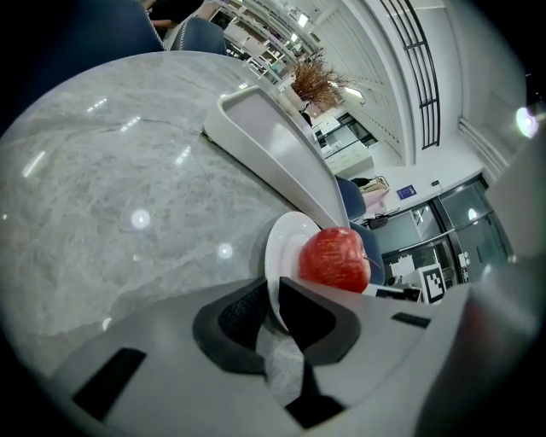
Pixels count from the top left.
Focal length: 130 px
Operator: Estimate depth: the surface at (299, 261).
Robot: Approximately 142 mm
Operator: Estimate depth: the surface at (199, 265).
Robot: Approximately 80 mm
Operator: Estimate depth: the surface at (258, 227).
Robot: Approximately 132 mm
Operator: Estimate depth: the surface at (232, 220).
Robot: Approximately 113 mm
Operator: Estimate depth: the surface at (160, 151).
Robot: Approximately 80 mm
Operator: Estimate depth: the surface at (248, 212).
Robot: Approximately 130 mm
